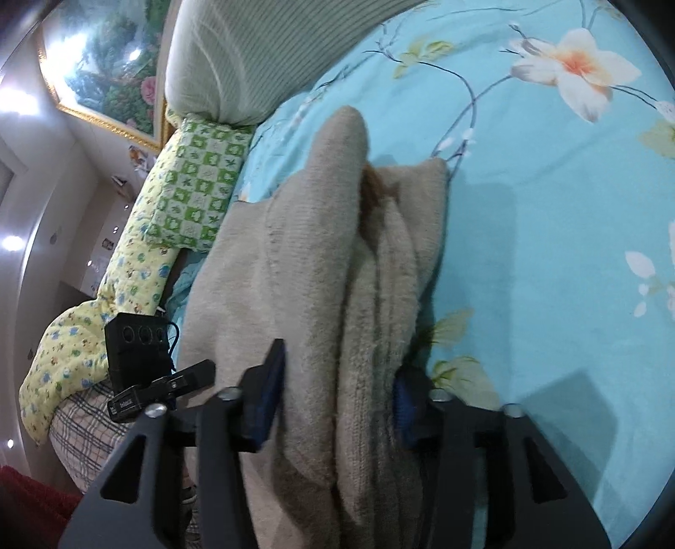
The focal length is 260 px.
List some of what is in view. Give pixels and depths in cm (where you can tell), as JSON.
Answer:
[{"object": "yellow print quilt", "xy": [85, 338]}, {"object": "green-and-white check cushion", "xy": [198, 190], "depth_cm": 52.7}]

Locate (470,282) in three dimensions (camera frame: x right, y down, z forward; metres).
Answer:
(0.060, 0.001, 0.104)

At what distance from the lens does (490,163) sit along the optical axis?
0.110m

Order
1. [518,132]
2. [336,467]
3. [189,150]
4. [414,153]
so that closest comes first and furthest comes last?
[336,467]
[518,132]
[414,153]
[189,150]

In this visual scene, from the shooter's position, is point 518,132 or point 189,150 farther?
point 189,150

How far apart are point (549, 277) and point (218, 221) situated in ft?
2.008

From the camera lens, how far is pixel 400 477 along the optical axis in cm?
7.6

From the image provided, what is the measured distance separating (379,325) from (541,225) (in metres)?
0.084

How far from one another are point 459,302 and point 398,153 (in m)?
0.117

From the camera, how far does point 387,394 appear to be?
8.7 centimetres

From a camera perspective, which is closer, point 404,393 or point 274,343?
point 404,393

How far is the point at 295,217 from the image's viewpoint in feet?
0.345

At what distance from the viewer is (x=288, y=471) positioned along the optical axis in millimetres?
79

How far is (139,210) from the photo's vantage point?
0.564m

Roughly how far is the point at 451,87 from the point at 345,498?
24.7 centimetres

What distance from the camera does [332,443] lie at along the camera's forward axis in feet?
0.263

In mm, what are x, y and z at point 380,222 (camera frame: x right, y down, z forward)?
(20, -26, 114)

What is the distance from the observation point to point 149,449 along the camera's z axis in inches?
1.81
